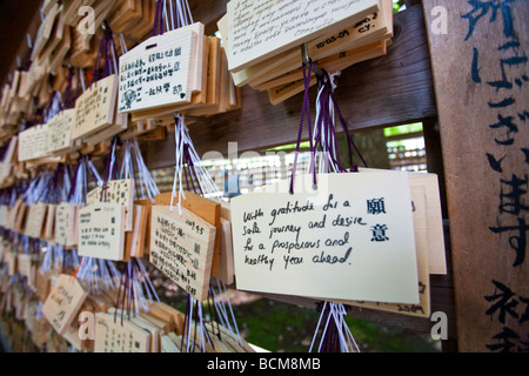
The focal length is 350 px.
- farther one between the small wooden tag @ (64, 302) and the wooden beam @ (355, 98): small wooden tag
